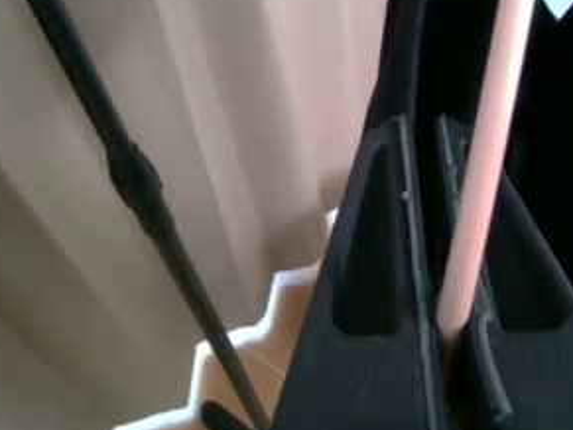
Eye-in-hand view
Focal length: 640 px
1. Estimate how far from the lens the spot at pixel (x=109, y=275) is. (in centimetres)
91.8 centimetres
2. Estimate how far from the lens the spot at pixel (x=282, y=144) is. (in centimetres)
108.5 centimetres
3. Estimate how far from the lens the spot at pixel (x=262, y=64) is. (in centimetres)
93.3 centimetres
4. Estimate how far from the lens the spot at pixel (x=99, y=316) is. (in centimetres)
94.6 centimetres
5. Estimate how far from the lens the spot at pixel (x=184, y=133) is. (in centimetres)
88.5 centimetres
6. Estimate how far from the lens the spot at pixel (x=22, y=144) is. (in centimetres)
70.3 centimetres
